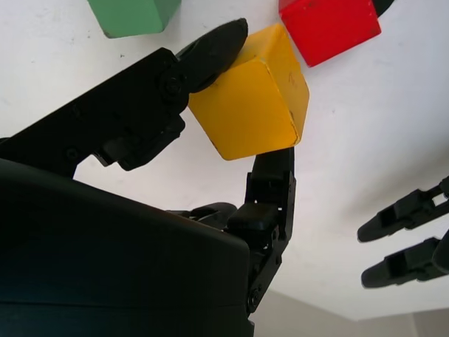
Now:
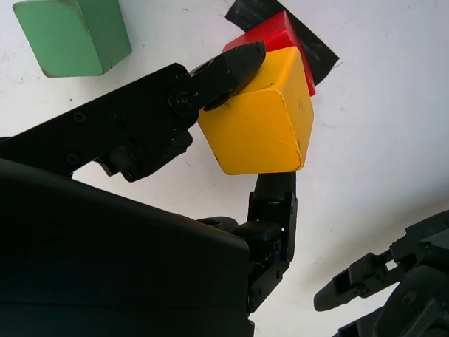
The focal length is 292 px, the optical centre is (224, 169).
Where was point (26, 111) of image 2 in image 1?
[80, 71]
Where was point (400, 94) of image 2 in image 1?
out of view
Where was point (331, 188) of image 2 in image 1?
[381, 124]
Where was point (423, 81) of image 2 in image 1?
out of view
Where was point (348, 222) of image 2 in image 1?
[397, 157]
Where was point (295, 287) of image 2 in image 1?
[338, 219]
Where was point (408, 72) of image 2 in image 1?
out of view
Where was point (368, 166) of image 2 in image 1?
[424, 101]
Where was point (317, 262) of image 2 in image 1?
[361, 196]
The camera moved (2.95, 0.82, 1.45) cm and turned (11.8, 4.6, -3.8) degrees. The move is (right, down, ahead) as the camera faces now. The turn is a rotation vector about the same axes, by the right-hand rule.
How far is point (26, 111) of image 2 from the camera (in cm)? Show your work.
Match in image 1: (80, 71)
Lens distortion: small
Without the rotation = (80, 71) rotated by (-11.8, -4.6, 3.8) degrees = (63, 122)
Shift in x = 63 − 26 = 37 px
Pixels from centre = 63 − 224 = -161 px
Depth = (focal length × move right − pixels from centre × move ahead) ÷ shift = (292 × 2.95 − (-161) × 1.45) ÷ 37 = (861.4 − (-233.45)) ÷ 37 = 1094.85 ÷ 37 = 29.6 cm
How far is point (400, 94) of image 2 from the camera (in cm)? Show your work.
Match in image 1: out of view, so can't triangulate
Depth ≈ 22.7 cm
